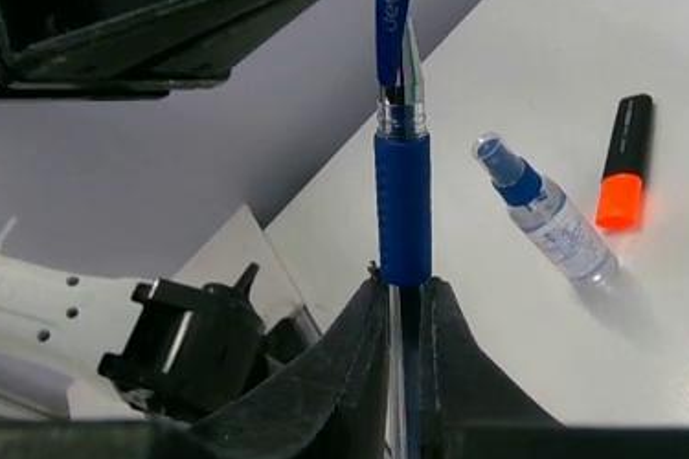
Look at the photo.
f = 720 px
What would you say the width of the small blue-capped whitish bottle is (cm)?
2.9 cm
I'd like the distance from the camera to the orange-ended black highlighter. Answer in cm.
45.5 cm
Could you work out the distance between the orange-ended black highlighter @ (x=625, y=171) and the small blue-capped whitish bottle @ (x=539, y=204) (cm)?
9.9 cm
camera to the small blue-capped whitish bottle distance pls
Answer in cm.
38.4 cm
